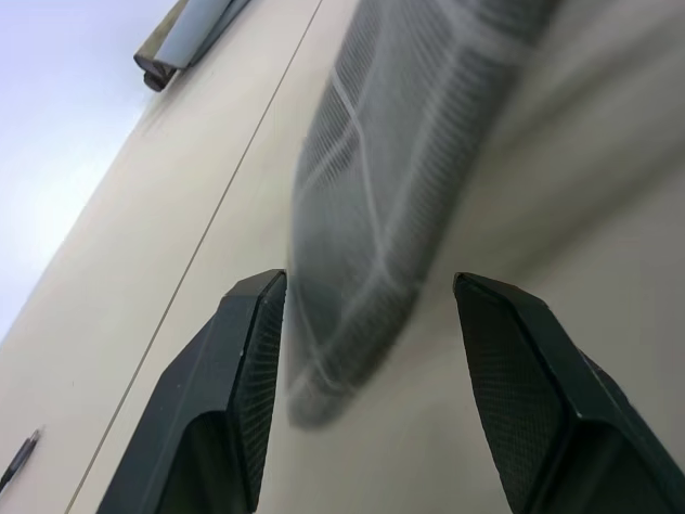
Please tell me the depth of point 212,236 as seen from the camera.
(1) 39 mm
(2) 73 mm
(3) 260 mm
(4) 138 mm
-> 3
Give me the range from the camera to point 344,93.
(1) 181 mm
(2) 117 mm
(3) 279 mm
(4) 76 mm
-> 2
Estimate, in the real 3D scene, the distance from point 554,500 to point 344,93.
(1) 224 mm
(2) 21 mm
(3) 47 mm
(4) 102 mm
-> 4
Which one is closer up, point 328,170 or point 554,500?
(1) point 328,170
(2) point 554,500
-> 2
